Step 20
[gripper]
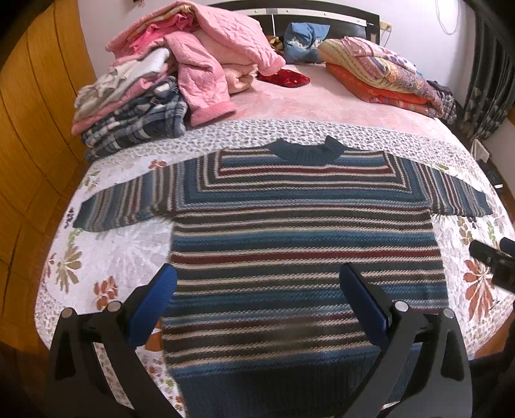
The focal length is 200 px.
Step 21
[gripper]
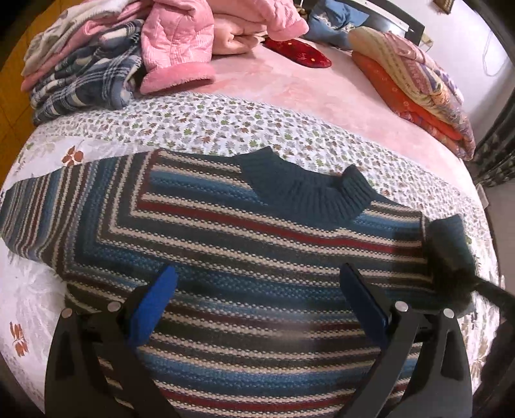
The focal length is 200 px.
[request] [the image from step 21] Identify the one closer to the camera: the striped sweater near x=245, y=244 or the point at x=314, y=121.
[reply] striped sweater near x=245, y=244
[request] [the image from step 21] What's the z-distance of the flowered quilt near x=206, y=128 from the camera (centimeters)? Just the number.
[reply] 28
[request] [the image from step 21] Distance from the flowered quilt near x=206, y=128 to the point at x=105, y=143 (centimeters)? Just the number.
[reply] 17
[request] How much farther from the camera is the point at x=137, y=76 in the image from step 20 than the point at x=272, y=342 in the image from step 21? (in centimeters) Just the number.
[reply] 25
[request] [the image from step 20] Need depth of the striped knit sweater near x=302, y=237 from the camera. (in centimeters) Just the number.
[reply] 32
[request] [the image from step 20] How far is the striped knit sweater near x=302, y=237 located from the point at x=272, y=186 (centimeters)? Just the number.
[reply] 13
